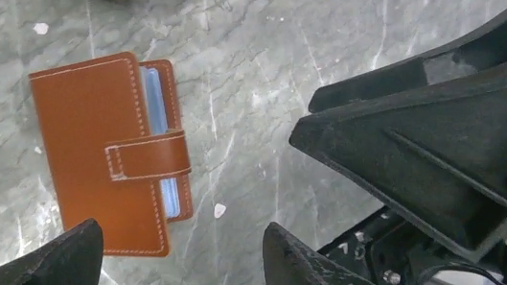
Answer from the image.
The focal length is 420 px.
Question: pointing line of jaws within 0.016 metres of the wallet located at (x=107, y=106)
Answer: Nope.

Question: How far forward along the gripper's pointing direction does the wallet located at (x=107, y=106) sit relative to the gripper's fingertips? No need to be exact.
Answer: 0.08 metres.

